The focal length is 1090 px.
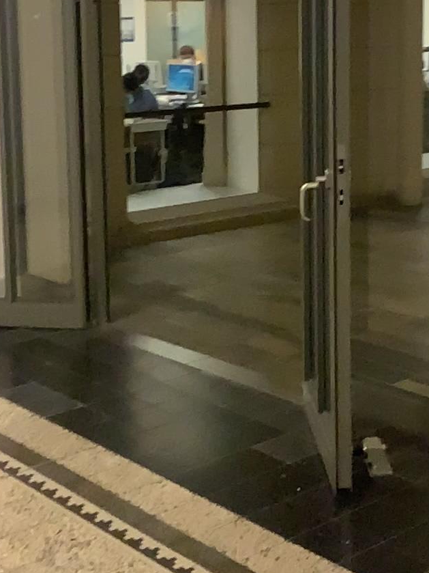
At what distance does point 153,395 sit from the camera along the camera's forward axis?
15.2 feet

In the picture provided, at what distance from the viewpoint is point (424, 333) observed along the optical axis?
15.8ft

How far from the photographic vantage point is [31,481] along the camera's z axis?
3.82 meters

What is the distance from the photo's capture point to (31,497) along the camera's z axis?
3697mm

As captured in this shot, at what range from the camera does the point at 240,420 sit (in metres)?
4.33

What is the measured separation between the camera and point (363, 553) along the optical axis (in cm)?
327
